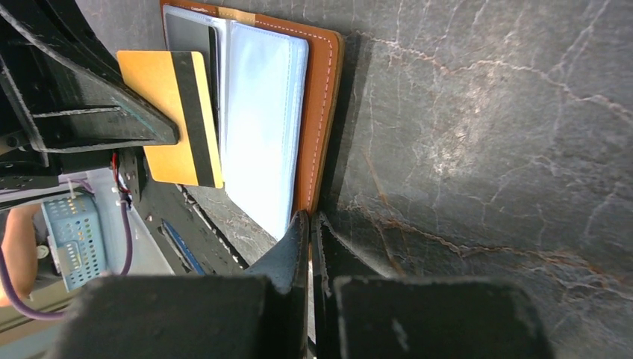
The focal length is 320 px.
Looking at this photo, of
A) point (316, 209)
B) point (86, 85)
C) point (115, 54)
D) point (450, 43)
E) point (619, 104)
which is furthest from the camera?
point (115, 54)

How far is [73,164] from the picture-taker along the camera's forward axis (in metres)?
0.373

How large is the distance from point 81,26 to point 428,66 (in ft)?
0.682

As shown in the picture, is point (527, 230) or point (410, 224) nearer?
point (527, 230)

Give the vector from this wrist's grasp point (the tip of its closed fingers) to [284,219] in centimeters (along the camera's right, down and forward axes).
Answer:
(-1.3, 0.1, 0.2)

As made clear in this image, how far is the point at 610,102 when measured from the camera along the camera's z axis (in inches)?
2.81

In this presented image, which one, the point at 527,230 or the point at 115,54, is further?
the point at 115,54

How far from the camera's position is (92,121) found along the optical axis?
0.198m

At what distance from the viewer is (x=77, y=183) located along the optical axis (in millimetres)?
696

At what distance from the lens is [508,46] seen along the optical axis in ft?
0.272

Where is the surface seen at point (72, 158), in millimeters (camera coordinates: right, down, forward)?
(-280, -25, 369)

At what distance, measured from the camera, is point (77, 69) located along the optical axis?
0.178 m

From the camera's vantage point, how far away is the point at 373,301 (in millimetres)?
32

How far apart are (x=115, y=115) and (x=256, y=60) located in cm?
10.9

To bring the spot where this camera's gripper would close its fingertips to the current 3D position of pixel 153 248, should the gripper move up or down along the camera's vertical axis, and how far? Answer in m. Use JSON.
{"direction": "down", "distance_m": 0.067}

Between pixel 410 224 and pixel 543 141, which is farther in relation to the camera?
pixel 410 224

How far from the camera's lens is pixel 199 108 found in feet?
0.610

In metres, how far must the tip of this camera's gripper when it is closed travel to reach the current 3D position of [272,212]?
0.021

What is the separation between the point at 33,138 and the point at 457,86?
23.4 centimetres

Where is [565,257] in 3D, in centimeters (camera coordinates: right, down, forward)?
(6.6, 2.0, 8.4)

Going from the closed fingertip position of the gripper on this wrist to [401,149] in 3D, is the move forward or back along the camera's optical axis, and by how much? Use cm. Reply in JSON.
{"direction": "back", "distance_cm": 3.6}

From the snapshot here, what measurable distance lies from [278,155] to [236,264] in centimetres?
12.2

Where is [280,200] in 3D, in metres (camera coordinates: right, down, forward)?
(-0.016, 0.009, 0.152)

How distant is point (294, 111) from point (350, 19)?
40 millimetres

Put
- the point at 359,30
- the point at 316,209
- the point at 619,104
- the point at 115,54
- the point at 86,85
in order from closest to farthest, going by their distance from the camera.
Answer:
the point at 619,104
the point at 359,30
the point at 316,209
the point at 86,85
the point at 115,54

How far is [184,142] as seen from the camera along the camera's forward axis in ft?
0.657

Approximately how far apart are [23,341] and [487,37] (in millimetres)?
4006
